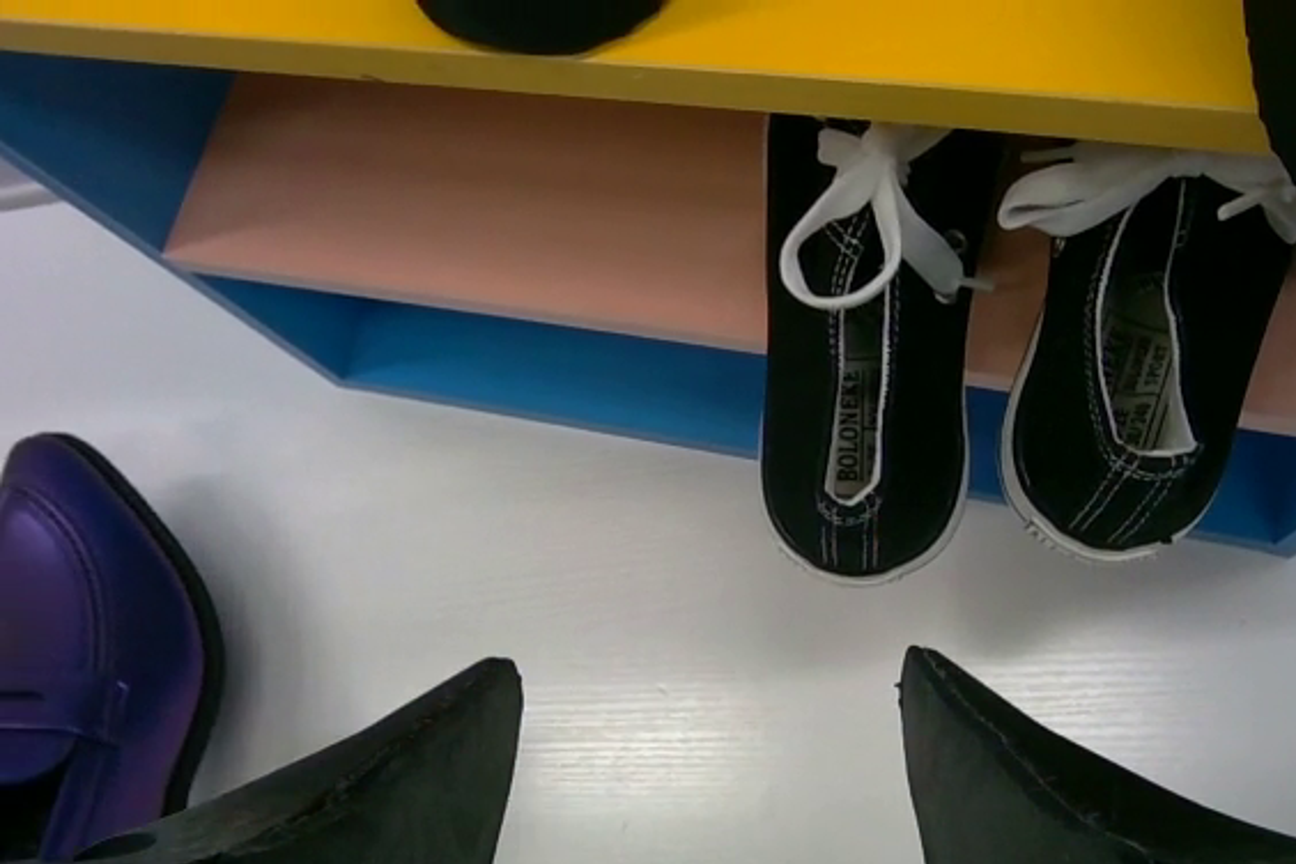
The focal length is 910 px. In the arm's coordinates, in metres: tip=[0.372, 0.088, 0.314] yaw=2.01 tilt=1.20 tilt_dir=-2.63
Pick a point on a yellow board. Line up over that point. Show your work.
Yellow board: pixel (1115, 70)
Spot straight below the gripper: (851, 791)
Gap right in the image: about 0.080 m
Gap up in the image: about 0.116 m
Image right, in the arm's axes = (cos(yaw), sin(yaw)) = (cos(2.01), sin(2.01)) = (-0.425, 0.905)
Image up, in the arm's axes = (-sin(yaw), cos(yaw)) = (-0.905, -0.425)
Move = gap right * image right + gap up * image up = 0.080 * (-0.425, 0.905) + 0.116 * (-0.905, -0.425) = (-0.139, 0.023) m
Goal = tip + move = (0.372, 0.088) + (-0.139, 0.023) = (0.233, 0.111) m
Length of the move = sqrt((-0.139)^2 + 0.023^2) = 0.141 m
Lined up before moving (within 0.02 m)? 0.141 >= 0.02, so no
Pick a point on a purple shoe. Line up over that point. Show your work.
Purple shoe: pixel (109, 630)
Spot straight below the gripper: (851, 791)
Gap right in the image: about -0.320 m
Gap up in the image: about 0.070 m
Image right, in the arm's axes = (cos(yaw), sin(yaw)) = (cos(2.01), sin(2.01)) = (-0.425, 0.905)
Image up, in the arm's axes = (-sin(yaw), cos(yaw)) = (-0.905, -0.425)
Move = gap right * image right + gap up * image up = -0.320 * (-0.425, 0.905) + 0.070 * (-0.905, -0.425) = (0.073, -0.319) m
Goal = tip + move = (0.372, 0.088) + (0.073, -0.319) = (0.445, -0.231) m
Length of the move = sqrt(0.073^2 + (-0.319)^2) = 0.327 m
Lined up before moving (within 0.02 m)? 0.327 >= 0.02, so no
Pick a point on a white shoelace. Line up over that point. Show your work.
White shoelace: pixel (869, 162)
Spot straight below the gripper: (851, 791)
Gap right in the image: about 0.032 m
Gap up in the image: about 0.135 m
Image right, in the arm's axes = (cos(yaw), sin(yaw)) = (cos(2.01), sin(2.01)) = (-0.425, 0.905)
Image up, in the arm's axes = (-sin(yaw), cos(yaw)) = (-0.905, -0.425)
Move = gap right * image right + gap up * image up = 0.032 * (-0.425, 0.905) + 0.135 * (-0.905, -0.425) = (-0.136, -0.028) m
Goal = tip + move = (0.372, 0.088) + (-0.136, -0.028) = (0.236, 0.060) m
Length of the move = sqrt((-0.136)^2 + (-0.028)^2) = 0.139 m
Lined up before moving (within 0.02 m)? 0.139 >= 0.02, so no
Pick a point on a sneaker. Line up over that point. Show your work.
Sneaker: pixel (881, 207)
Spot straight below the gripper: (851, 791)
Gap right in the image: about 0.033 m
Gap up in the image: about 0.127 m
Image right, in the arm's axes = (cos(yaw), sin(yaw)) = (cos(2.01), sin(2.01)) = (-0.425, 0.905)
Image up, in the arm's axes = (-sin(yaw), cos(yaw)) = (-0.905, -0.425)
Move = gap right * image right + gap up * image up = 0.033 * (-0.425, 0.905) + 0.127 * (-0.905, -0.425) = (-0.129, -0.024) m
Goal = tip + move = (0.372, 0.088) + (-0.129, -0.024) = (0.243, 0.064) m
Length of the move = sqrt((-0.129)^2 + (-0.024)^2) = 0.131 m
Lined up before moving (within 0.02 m)? 0.131 >= 0.02, so no
